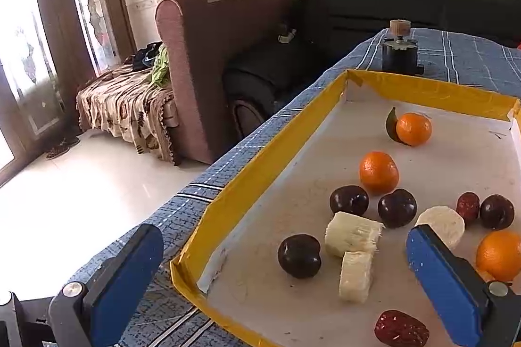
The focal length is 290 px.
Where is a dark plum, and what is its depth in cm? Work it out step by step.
Position in the image: (298, 255)
Endpoints: (277, 257), (319, 255)
Apparent size = √((319 - 277)² + (257 - 255)²) = 42 px
Real size ≈ 2.6 cm
Distance from the camera = focal length · real size / apparent size = 290 · 2.6 / 42 = 18.0 cm
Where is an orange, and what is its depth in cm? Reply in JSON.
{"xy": [379, 176], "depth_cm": 21.3}
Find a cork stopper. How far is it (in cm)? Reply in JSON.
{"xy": [400, 27], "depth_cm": 40.1}
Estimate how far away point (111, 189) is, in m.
1.46
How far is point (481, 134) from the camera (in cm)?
27.6
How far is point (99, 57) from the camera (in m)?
2.45
